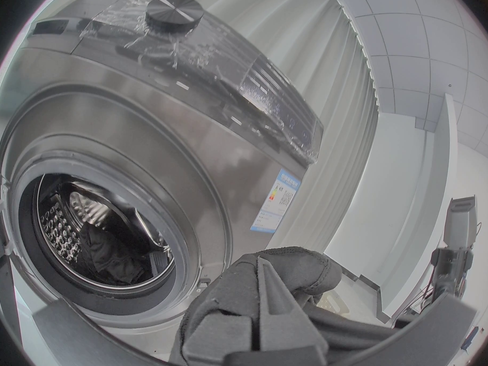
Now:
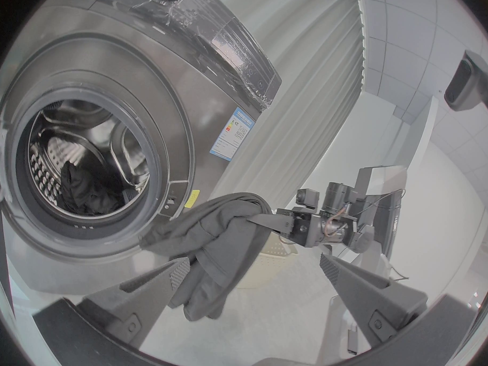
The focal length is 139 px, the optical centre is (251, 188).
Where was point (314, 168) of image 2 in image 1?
[350, 204]
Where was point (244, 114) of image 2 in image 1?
[289, 176]
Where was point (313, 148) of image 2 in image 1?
[346, 185]
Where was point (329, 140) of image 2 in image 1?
[360, 172]
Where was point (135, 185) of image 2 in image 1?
[164, 247]
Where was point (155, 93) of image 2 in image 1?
[172, 163]
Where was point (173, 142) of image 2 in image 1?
[203, 223]
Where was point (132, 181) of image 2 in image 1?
[160, 243]
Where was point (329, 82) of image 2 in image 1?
[350, 114]
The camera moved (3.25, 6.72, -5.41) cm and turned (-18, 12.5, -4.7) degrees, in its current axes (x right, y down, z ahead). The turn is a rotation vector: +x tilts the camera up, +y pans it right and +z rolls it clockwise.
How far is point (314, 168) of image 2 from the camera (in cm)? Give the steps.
Same point in image 1: (350, 204)
Lens distortion: too large to triangulate
Estimated depth ~ 237.7 cm
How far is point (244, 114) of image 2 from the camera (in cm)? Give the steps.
Same point in image 1: (289, 176)
Lens distortion: too large to triangulate
Estimated depth ~ 27.3 cm
